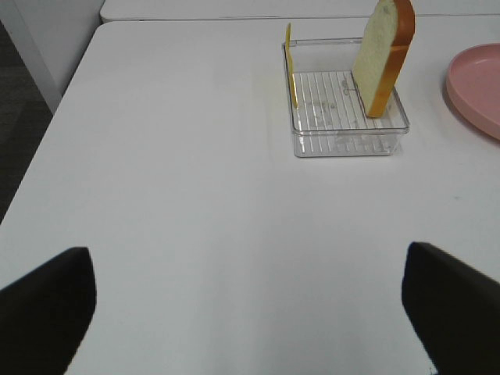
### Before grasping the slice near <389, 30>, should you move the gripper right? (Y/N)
Y

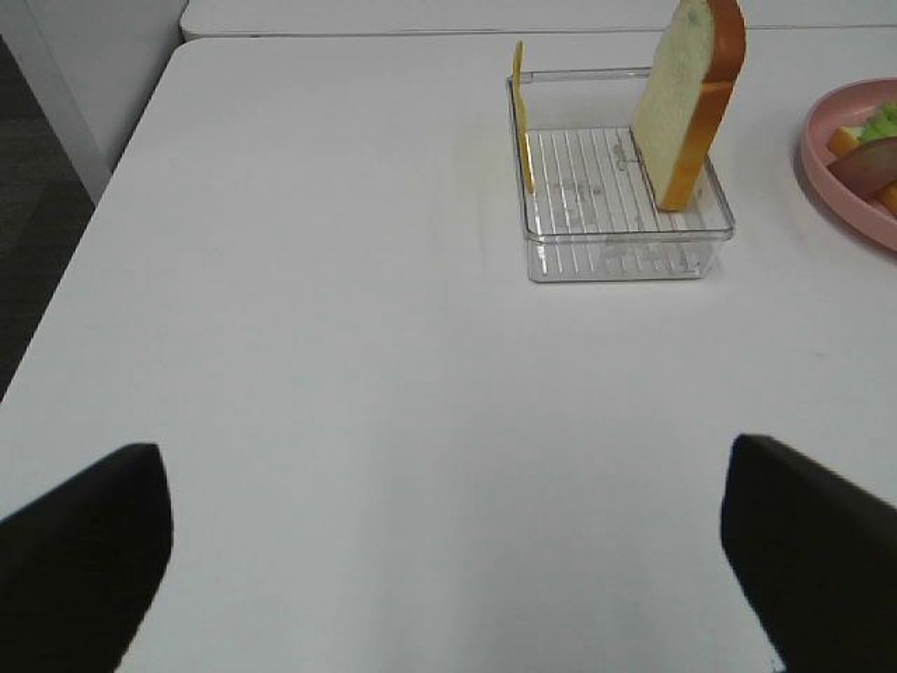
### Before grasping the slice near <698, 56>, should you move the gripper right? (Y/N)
Y

